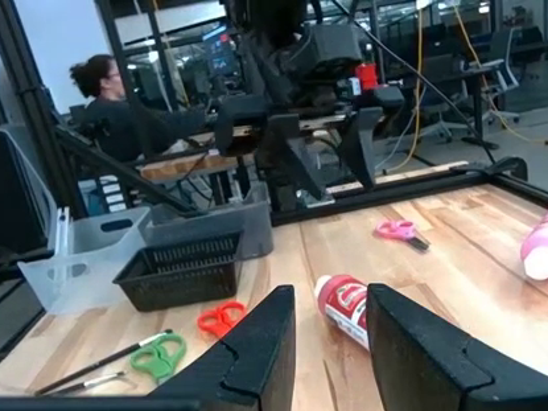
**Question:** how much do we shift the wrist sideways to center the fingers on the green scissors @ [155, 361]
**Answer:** The sideways correction needed to align the end effector with the green scissors @ [155, 361] is 153 millimeters to the left.

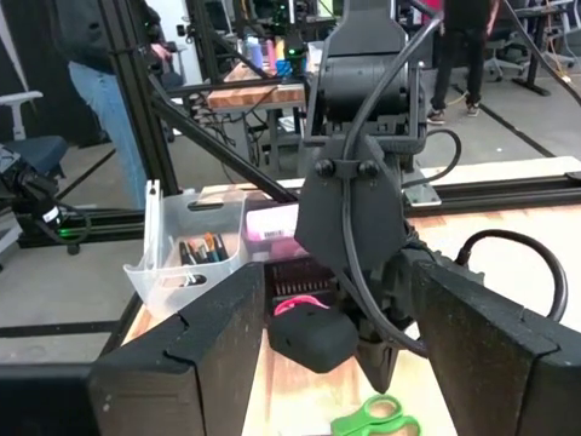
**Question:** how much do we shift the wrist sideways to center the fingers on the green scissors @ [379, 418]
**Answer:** The sideways correction needed to align the end effector with the green scissors @ [379, 418] is 53 millimeters to the right.

